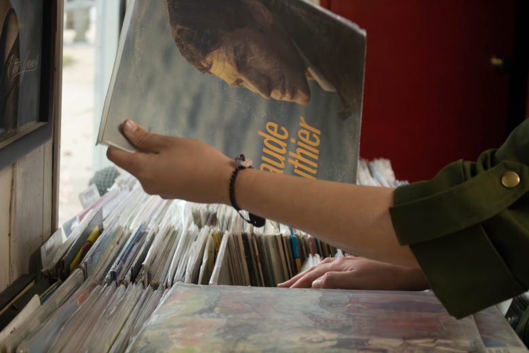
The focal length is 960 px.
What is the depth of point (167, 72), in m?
1.161
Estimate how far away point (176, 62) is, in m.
1.175
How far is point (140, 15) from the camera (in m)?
1.128
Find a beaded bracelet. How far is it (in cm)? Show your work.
Pixel: (232, 191)
Endpoints: (235, 158), (254, 226)
Apparent span = √((254 - 235)² + (226 - 158)²) = 71 px
Actual span ≈ 7.6 cm
Distance from the camera = focal length × actual span / apparent span = 960 × 7.6 / 71 = 102.8 cm
